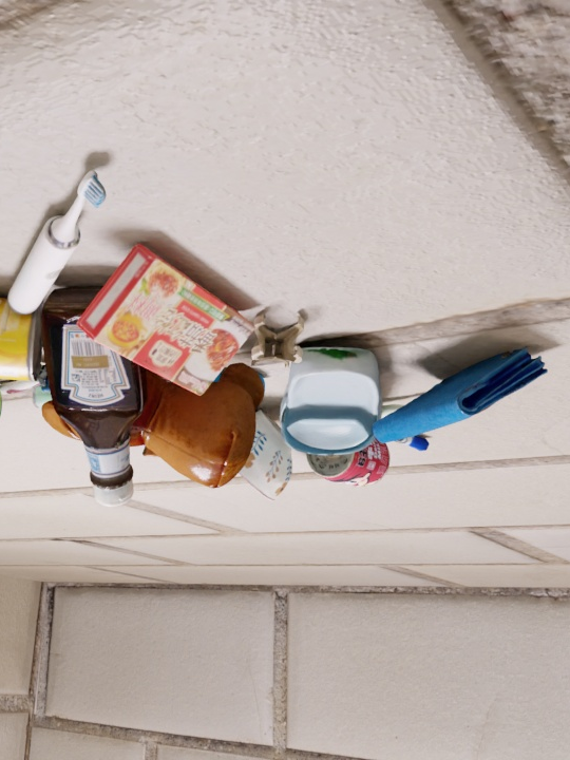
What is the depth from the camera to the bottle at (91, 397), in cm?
80.3
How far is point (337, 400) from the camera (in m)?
0.91
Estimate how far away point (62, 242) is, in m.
0.66
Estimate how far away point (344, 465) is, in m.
1.07
